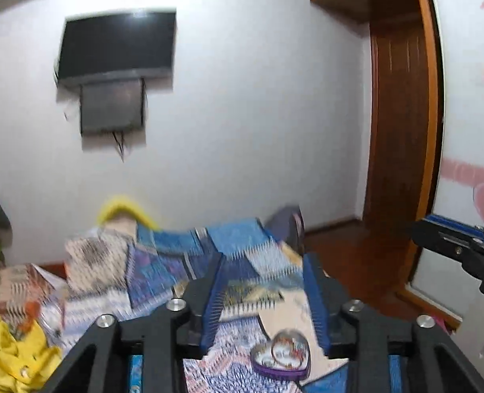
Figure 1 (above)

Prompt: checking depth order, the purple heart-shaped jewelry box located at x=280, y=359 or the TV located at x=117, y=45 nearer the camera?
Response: The purple heart-shaped jewelry box

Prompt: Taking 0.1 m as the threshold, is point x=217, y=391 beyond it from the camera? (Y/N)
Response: Y

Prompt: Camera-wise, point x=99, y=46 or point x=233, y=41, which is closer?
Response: Point x=99, y=46

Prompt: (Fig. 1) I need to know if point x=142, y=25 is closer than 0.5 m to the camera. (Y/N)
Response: N

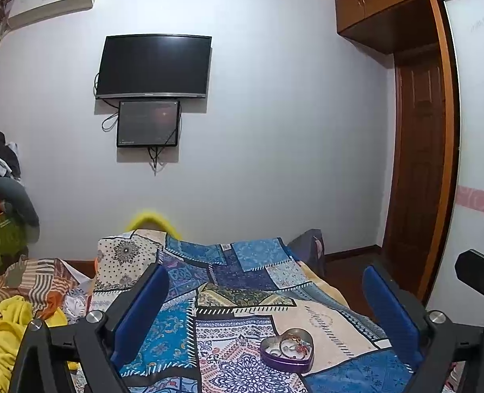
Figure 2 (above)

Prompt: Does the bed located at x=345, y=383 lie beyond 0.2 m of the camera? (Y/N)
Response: Y

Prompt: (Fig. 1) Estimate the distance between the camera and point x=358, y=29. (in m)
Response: 1.731 m

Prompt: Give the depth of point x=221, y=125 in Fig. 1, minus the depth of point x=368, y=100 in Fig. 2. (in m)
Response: -0.326 m

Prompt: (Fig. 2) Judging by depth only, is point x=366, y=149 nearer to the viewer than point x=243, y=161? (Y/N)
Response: N

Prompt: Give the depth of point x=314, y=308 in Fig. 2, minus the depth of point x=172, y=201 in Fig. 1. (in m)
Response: -1.001 m

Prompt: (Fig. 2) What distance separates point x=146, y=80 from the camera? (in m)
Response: 1.306 m

